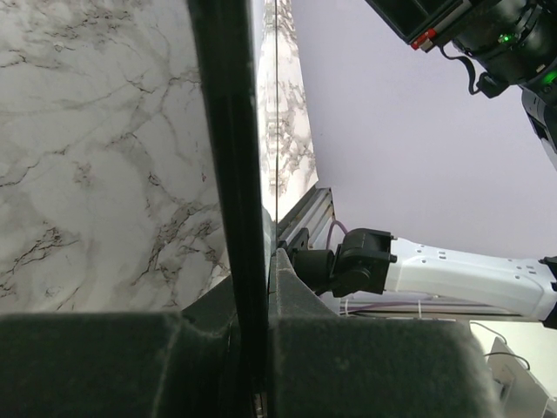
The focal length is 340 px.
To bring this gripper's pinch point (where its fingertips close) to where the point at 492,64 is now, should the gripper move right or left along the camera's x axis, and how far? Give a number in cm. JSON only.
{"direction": "right", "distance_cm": 19.9}

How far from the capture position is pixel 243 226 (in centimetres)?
6.2

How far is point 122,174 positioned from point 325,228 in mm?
559

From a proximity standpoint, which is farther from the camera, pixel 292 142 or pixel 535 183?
pixel 535 183

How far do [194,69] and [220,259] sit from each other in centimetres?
18.8

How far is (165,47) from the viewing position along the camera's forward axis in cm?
28.5

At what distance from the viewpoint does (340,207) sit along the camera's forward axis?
781 millimetres

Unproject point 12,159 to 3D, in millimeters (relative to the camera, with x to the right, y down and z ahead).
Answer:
(-135, -27, 170)

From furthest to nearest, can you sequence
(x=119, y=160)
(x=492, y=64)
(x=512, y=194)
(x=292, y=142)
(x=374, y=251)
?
(x=512, y=194), (x=292, y=142), (x=374, y=251), (x=492, y=64), (x=119, y=160)

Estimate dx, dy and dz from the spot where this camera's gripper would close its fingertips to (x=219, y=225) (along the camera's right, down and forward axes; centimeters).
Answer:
(-5.6, -0.6, 20.0)

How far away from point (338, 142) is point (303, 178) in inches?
6.06

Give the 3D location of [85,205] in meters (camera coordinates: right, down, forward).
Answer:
(-0.119, -0.004, 0.207)

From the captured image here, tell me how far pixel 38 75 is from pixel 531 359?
2.986 feet

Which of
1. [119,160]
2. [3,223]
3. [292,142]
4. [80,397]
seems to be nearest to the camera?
[80,397]

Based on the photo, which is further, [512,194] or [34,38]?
[512,194]

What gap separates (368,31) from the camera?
0.64 metres

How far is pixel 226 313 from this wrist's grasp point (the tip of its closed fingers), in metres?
0.07

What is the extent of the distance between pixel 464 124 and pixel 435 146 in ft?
0.21

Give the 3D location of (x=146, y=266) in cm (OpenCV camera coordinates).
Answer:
(-9.9, 4.0, 25.2)

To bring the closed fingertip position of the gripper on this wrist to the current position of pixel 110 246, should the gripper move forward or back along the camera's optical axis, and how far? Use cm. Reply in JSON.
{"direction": "forward", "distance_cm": 7.3}

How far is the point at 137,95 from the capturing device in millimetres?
252

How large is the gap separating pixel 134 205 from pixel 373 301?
68.1 cm

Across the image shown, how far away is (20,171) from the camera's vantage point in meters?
0.17

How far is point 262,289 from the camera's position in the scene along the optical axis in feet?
0.23

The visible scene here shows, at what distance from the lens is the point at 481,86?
1.096 feet

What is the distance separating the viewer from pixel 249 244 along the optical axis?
0.210ft
